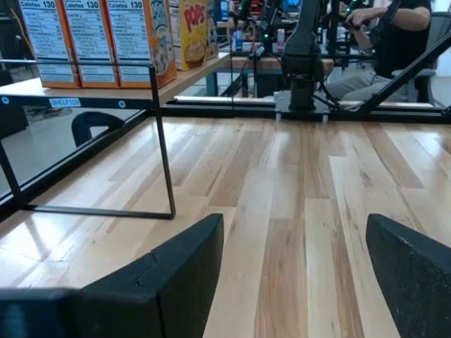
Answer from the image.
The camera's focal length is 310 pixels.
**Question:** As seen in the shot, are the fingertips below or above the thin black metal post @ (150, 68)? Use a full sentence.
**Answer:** In the shot, the fingertips are below the thin black metal post @ (150, 68).

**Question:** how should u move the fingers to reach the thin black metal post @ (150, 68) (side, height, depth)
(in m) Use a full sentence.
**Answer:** The TCP reaches the thin black metal post @ (150, 68) after a tool-frame translation of 0.129 m left, 0.051 m up and 0.224 m forward.

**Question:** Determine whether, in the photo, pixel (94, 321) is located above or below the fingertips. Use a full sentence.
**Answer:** Pixel (94, 321) appears below the fingertips in the photo.

